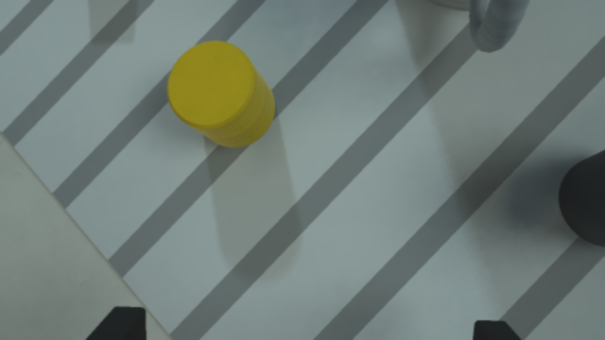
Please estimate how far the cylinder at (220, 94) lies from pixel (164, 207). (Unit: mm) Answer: 62
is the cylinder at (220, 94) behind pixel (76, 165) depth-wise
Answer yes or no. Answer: No
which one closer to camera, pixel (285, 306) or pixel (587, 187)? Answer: pixel (587, 187)
